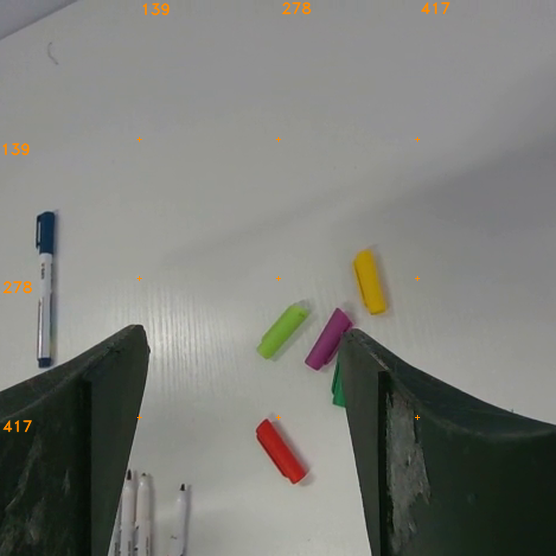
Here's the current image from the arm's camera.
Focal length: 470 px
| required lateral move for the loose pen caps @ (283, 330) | Right. |
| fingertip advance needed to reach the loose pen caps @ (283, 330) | 91 mm. |
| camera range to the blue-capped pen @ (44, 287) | 397 mm. |
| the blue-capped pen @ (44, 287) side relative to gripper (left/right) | Left. |
